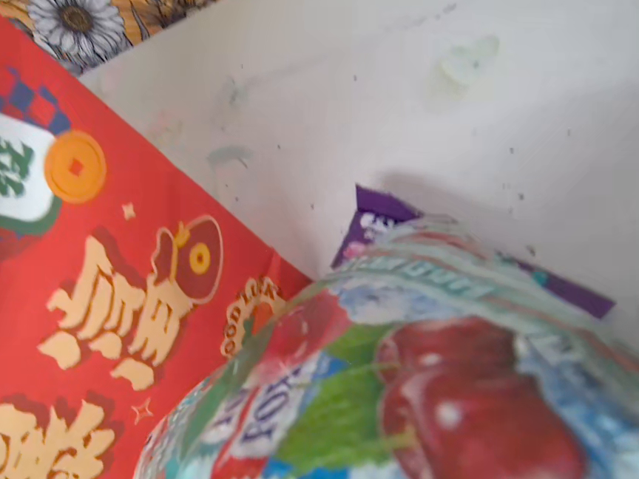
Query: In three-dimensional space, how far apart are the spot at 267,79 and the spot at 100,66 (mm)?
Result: about 301 mm
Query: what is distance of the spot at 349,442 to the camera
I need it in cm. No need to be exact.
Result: about 8 cm
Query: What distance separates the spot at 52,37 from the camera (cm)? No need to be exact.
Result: about 61 cm
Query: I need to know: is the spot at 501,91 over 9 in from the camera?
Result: yes
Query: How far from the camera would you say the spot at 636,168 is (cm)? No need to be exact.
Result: about 30 cm
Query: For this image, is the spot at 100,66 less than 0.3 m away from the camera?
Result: no
